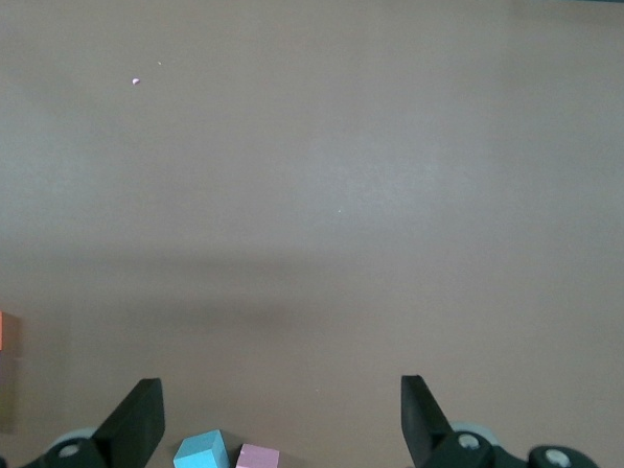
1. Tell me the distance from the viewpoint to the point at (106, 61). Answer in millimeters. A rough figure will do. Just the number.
613
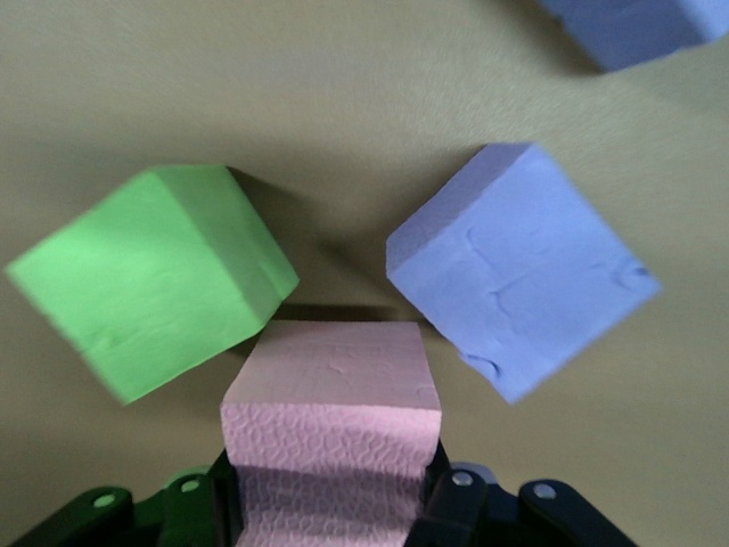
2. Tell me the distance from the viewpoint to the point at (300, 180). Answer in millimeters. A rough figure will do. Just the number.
184
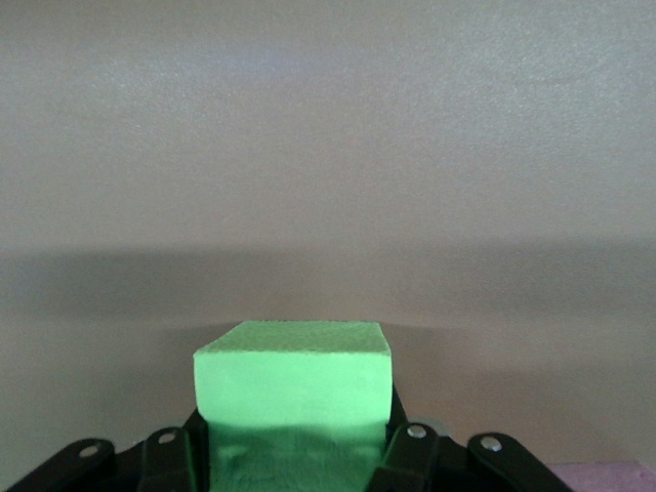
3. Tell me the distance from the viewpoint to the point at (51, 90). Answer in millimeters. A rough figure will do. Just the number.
173
